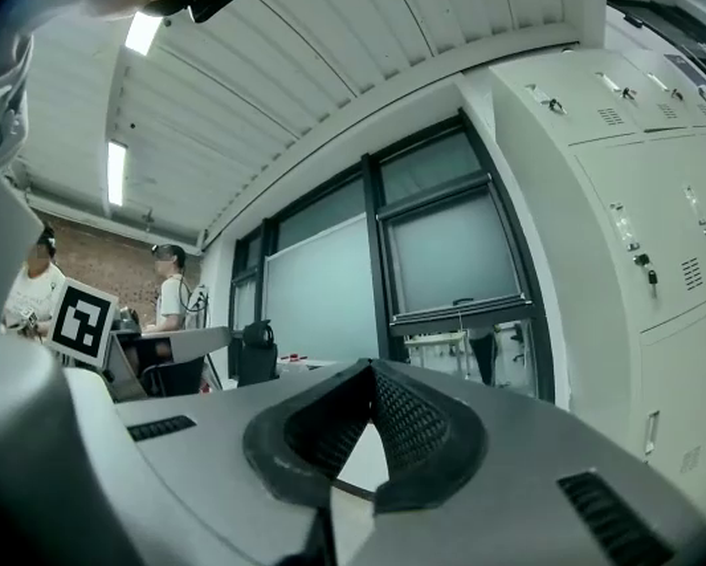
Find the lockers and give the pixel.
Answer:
(658, 227)

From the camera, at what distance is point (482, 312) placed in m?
0.973

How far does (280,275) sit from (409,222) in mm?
1550

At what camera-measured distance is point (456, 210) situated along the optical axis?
1.160 metres

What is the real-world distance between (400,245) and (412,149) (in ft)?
2.959

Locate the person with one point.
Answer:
(171,286)

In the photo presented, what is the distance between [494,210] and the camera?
100.7 centimetres

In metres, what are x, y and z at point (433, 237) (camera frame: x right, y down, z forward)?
(0.538, -0.296, 1.243)

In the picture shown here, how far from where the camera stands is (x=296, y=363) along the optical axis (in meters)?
1.599

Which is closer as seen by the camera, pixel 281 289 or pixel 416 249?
pixel 416 249

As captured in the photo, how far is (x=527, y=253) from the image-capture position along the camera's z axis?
2.601 ft

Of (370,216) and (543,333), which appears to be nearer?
(543,333)

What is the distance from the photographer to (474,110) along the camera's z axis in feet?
2.553

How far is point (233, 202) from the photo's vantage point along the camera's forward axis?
250.8 cm

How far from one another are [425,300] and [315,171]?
156.4 cm

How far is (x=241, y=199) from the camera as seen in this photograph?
7.708 ft

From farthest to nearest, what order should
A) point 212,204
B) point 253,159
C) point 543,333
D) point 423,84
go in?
point 212,204 → point 253,159 → point 423,84 → point 543,333

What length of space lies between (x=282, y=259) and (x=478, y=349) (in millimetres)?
2061

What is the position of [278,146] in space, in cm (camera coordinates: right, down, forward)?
(-79.4, -138.9, 174.7)
